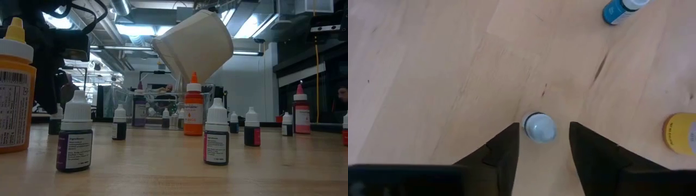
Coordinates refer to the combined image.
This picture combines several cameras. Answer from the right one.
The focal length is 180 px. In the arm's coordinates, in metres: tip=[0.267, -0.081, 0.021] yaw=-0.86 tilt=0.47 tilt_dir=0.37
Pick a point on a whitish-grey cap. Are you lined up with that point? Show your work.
Whitish-grey cap: at (537, 127)
Going straight down, the gripper lands at: (536, 129)
Offset right in the image ~ 0.001 m
Offset up in the image ~ 0.002 m
Image right, in the arm's axes = (cos(yaw), sin(yaw)) = (cos(-0.86), sin(-0.86)) = (0.652, -0.758)
Image up, in the arm's axes = (-sin(yaw), cos(yaw)) = (0.758, 0.652)
Move = offset right * image right + offset up * image up = 0.001 * (0.652, -0.758) + 0.002 * (0.758, 0.652) = (0.002, 0.001) m
New position = tip + move = (0.267, -0.081) + (0.002, 0.001) = (0.269, -0.080) m
Length of the move = sqrt(0.002**2 + 0.001**2) = 0.002 m
Lined up (within 0.02 m)? 0.002 < 0.02, so yes
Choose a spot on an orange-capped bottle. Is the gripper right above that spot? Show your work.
Orange-capped bottle: at (680, 133)
Going straight down, the gripper lands at: (536, 129)
Offset right in the image ~ 0.117 m
Offset up in the image ~ -0.005 m
Image right, in the arm's axes = (cos(yaw), sin(yaw)) = (cos(-0.86), sin(-0.86)) = (0.652, -0.758)
Image up, in the arm's axes = (-sin(yaw), cos(yaw)) = (0.758, 0.652)
Move = offset right * image right + offset up * image up = 0.117 * (0.652, -0.758) + (-0.005) * (0.758, 0.652) = (0.072, -0.092) m
New position = tip + move = (0.267, -0.081) + (0.072, -0.092) = (0.339, -0.173) m
Length of the move = sqrt(0.072**2 + (-0.092)**2) = 0.117 m
Lined up (within 0.02 m)? 0.117 >= 0.02, so no
